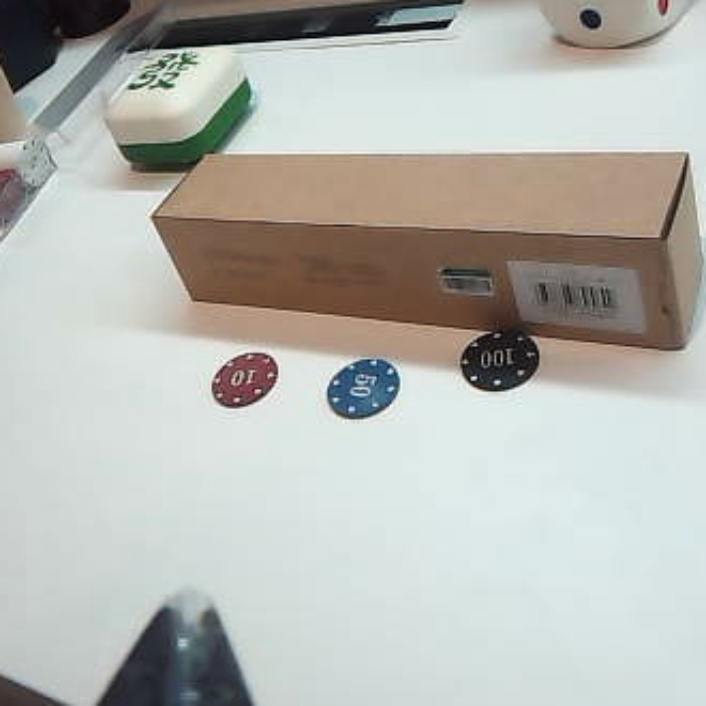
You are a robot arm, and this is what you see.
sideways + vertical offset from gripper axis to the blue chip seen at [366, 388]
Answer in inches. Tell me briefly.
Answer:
The gripper should go 1.9 inches right and 9.7 inches down.
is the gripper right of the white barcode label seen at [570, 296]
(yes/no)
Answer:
No
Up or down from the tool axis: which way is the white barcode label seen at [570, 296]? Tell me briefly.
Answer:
It's down.
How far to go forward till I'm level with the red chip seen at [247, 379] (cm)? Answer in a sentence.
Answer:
The approach depth from the fingertips to the red chip seen at [247, 379] is about 35.2 centimetres.
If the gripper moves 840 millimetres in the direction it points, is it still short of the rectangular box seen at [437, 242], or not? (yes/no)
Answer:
No
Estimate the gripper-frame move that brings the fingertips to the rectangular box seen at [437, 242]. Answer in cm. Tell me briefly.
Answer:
It's 8.1 centimetres right, 17.3 centimetres down and 34.6 centimetres forward.
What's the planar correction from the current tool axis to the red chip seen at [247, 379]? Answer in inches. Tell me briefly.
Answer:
You'd move 0.6 inches left and 10.6 inches down.
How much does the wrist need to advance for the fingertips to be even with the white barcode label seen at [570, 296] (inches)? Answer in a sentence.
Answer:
For the fingertips to be even with the white barcode label seen at [570, 296], the arm must advance 12.5 inches.
